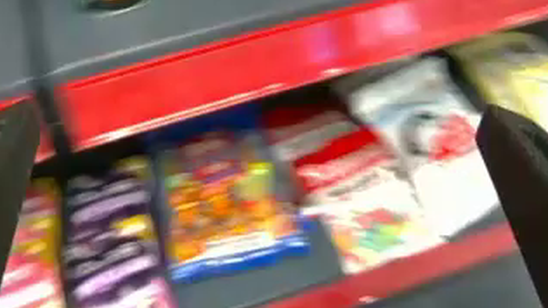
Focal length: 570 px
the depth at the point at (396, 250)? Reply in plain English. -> Along the camera's viewing axis, the point at (396, 250) is 69.5 centimeters out.
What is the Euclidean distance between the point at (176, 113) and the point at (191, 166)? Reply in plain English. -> Measured point to point, the point at (176, 113) and the point at (191, 166) are 40.9 centimeters apart.
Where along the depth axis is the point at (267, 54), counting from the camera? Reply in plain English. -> The distance between the lens and the point at (267, 54) is 32.5 centimeters.
